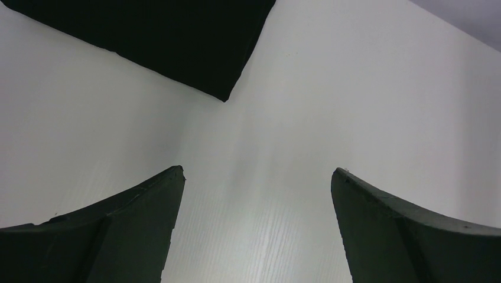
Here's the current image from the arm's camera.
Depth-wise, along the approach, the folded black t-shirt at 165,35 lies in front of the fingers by 22.2cm.
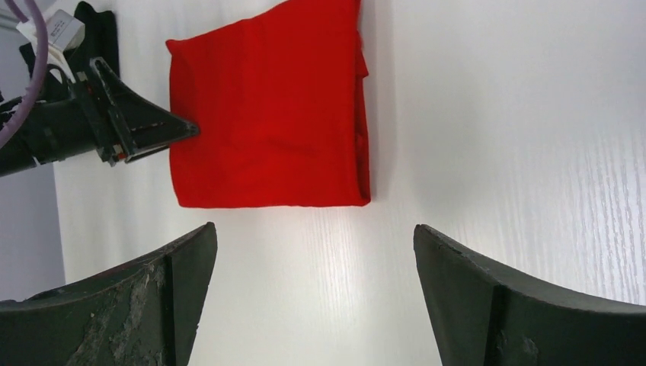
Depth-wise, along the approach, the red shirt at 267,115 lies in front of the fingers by 21.4cm.
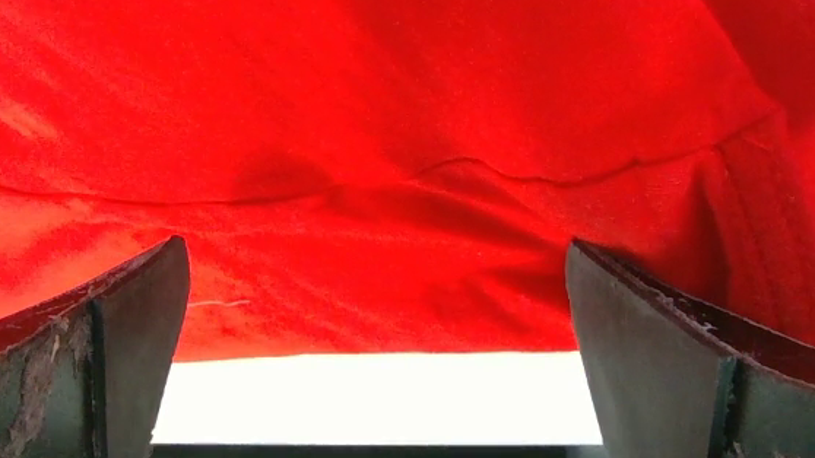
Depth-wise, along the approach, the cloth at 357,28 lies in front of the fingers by 2.2cm.
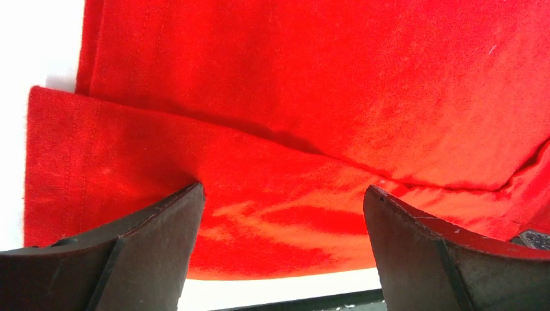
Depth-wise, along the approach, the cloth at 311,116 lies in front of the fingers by 3.0cm.
